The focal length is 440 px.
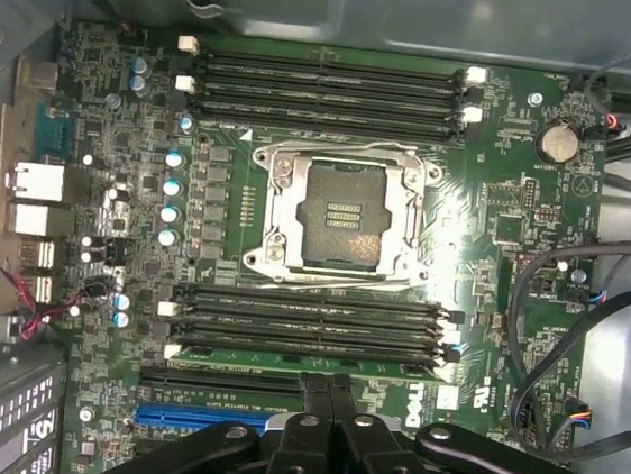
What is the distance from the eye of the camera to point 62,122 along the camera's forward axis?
0.766ft

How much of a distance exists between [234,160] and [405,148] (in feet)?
0.304

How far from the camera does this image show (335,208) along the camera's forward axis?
0.240 m

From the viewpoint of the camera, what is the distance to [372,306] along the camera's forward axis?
241mm

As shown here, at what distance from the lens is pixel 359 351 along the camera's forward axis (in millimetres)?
240

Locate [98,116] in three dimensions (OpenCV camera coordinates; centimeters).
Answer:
(-11.8, -6.5, 23.8)

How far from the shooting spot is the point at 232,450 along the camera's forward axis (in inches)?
3.57

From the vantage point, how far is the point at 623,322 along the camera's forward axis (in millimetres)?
265

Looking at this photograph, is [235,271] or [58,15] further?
[235,271]

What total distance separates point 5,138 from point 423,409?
0.830 feet

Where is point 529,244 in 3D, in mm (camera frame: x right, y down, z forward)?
(119, 4, 247)

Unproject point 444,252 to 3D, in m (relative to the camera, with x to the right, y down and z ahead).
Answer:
(0.071, 0.008, 0.245)

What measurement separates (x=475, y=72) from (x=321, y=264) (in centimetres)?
12.7

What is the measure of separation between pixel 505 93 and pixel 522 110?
0.52 inches

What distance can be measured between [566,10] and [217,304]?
0.215m

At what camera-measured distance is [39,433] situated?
215 mm

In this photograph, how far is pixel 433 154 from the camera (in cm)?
24.4

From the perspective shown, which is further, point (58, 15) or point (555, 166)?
point (555, 166)

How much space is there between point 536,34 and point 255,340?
21.0cm

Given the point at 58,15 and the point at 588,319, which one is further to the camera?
the point at 588,319

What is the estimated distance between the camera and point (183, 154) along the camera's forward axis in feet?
0.785
